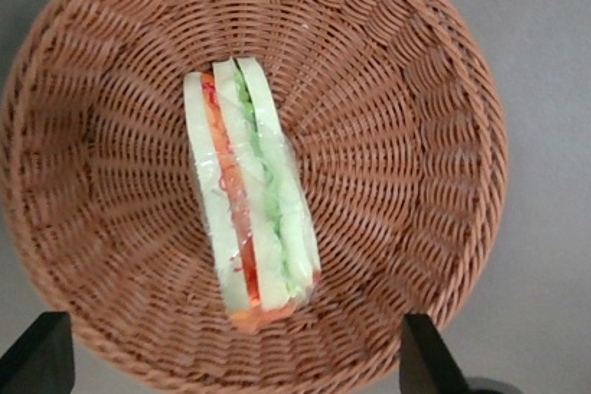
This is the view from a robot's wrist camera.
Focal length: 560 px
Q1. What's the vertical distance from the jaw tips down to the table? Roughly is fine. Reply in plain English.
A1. I'd estimate 213 millimeters.

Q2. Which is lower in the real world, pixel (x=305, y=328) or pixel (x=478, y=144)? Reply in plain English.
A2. Pixel (x=305, y=328) is lower.

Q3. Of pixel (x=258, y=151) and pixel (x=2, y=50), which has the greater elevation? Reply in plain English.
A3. Pixel (x=258, y=151) is higher.

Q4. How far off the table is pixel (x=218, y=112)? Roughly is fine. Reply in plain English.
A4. It's 56 millimeters up.

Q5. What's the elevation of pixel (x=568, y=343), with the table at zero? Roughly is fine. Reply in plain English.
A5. Its height is 0 millimeters.

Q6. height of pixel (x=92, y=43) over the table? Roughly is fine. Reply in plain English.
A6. It's 29 millimeters up.

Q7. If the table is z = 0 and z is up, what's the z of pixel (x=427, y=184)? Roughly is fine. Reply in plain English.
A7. Its height is 17 millimeters.

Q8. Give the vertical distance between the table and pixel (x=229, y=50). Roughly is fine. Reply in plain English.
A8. Its height is 16 millimeters.

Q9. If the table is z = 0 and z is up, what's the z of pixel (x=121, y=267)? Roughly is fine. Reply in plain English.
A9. Its height is 16 millimeters.

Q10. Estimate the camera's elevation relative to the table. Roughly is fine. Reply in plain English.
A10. It's 364 millimeters up.

